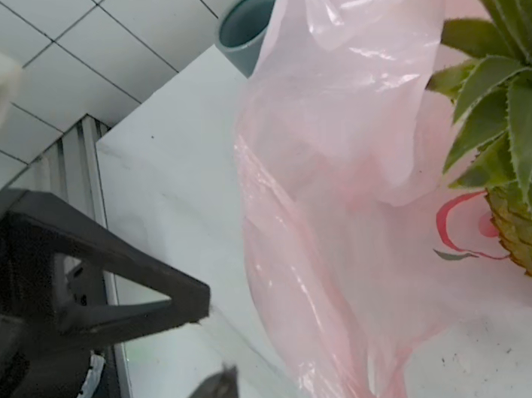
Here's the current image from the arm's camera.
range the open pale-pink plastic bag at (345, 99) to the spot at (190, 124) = 15.0 inches.
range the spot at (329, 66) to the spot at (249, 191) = 2.4 inches.
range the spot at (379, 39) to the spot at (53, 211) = 5.5 inches.
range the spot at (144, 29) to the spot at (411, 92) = 19.4 inches.
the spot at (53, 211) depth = 8.8 inches.
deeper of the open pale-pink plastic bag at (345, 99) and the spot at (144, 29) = The spot at (144, 29).
